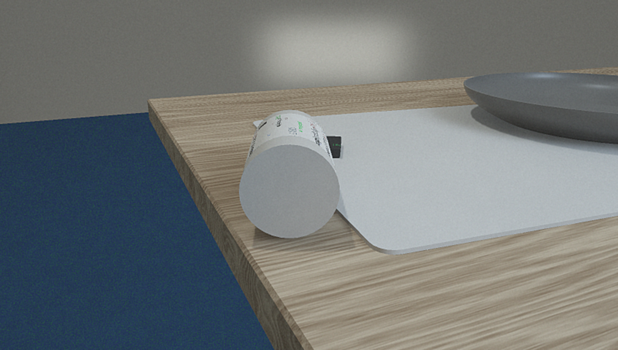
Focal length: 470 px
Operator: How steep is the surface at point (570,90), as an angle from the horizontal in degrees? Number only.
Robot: 36
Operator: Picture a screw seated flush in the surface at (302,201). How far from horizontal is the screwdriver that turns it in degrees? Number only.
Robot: 0
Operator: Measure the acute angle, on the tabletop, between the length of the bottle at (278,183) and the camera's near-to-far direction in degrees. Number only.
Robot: 2
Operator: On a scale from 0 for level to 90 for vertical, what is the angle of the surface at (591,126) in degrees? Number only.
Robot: 44
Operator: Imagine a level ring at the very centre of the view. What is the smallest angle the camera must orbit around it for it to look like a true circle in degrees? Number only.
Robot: 70
